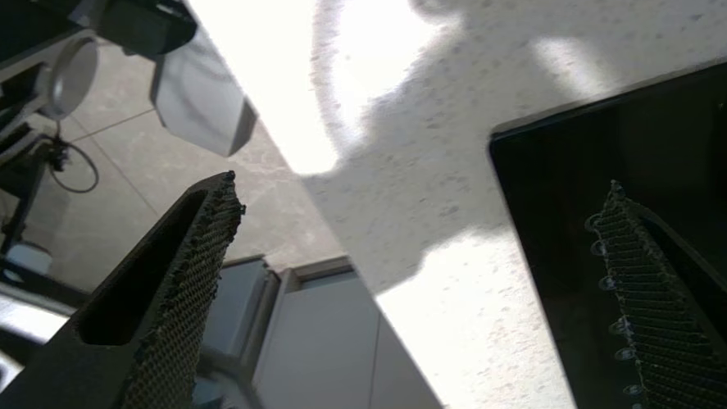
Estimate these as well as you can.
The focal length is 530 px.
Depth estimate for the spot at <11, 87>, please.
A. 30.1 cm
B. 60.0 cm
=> B. 60.0 cm
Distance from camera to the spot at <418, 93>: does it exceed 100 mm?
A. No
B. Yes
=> B. Yes
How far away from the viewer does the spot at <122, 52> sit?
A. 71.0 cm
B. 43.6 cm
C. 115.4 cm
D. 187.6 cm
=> C. 115.4 cm
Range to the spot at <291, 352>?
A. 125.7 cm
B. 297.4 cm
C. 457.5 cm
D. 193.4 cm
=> A. 125.7 cm
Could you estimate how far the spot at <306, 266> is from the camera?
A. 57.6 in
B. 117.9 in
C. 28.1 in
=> A. 57.6 in
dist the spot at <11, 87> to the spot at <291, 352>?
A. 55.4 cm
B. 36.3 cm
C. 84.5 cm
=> C. 84.5 cm
